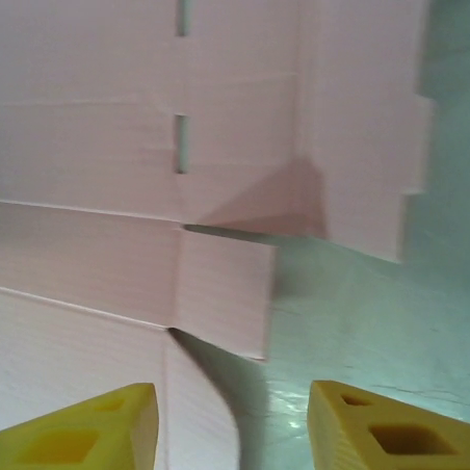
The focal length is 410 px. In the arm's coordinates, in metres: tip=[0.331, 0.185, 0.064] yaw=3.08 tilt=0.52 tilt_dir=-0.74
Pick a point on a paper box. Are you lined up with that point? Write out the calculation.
Paper box: at (84, 156)
Spot straight below the gripper: (292, 334)
Error right in the image ≈ -0.085 m
Error up in the image ≈ 0.063 m
Image right, in the arm's axes = (cos(yaw), sin(yaw)) = (cos(3.08), sin(3.08)) = (-0.998, 0.062)
Image up, in the arm's axes = (-sin(yaw), cos(yaw)) = (-0.062, -0.998)
Move = error right · image right + error up · image up = -0.085 · (-0.998, 0.062) + 0.063 · (-0.062, -0.998) = (0.081, -0.068) m
Goal = tip + move = (0.331, 0.185) + (0.081, -0.068) = (0.412, 0.117) m
Distance to move = √(0.081² + (-0.068)²) = 0.106 m
Lined up (within 0.02 m)? 0.106 ≥ 0.02, so no
